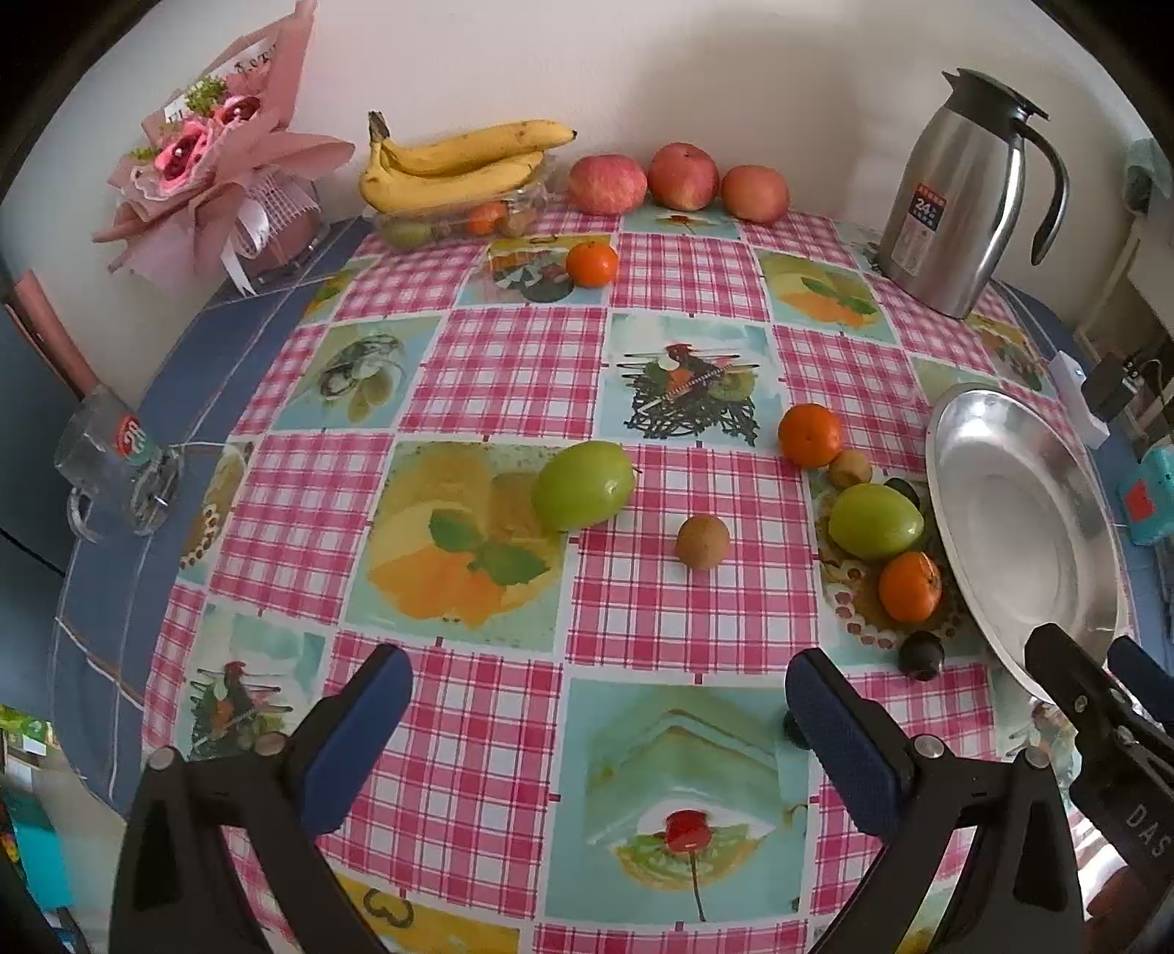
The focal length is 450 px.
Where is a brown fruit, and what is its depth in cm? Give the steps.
Position in the image: (703, 538)
Edge pixels: (696, 569), (709, 515)
Size in pixels = sqrt((709 - 696)^2 + (569 - 515)^2) = 56 px
Real size ≈ 2.6 cm
Depth = focal length * real size / size in pixels = 450 * 2.6 / 56 = 20.9 cm
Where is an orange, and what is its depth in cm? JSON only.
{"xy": [910, 581], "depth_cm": 17.6}
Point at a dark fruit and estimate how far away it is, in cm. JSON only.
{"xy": [919, 657], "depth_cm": 17.0}
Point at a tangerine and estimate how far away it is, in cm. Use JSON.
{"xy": [593, 263], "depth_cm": 29.2}
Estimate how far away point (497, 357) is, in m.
0.286
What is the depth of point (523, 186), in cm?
32.1
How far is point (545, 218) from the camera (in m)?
0.385
